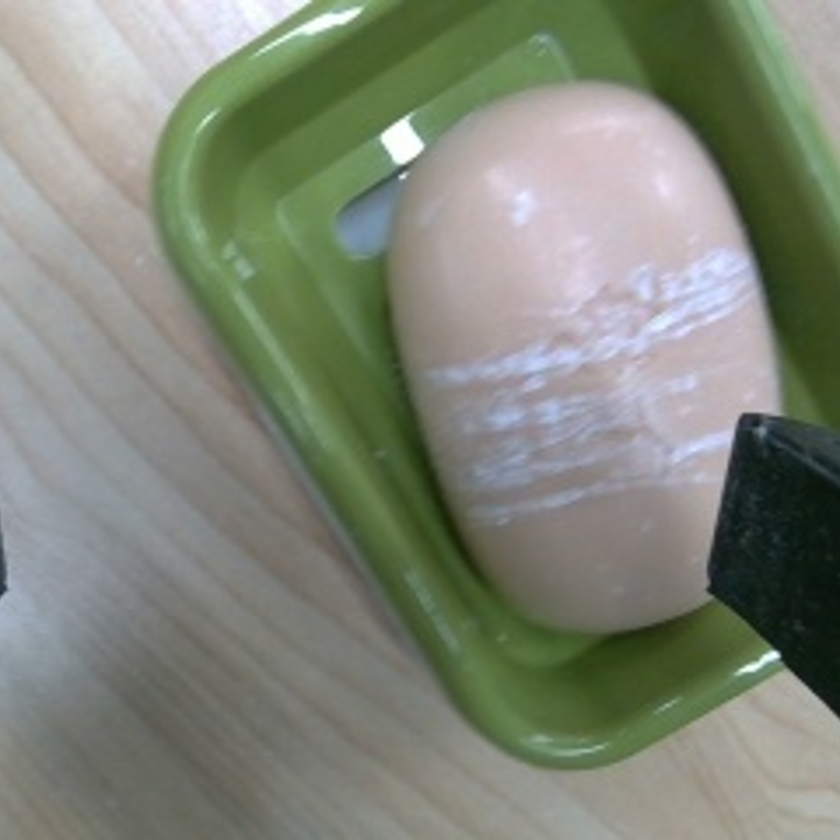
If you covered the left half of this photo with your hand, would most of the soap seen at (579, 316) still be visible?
yes
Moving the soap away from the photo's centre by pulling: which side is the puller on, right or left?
right
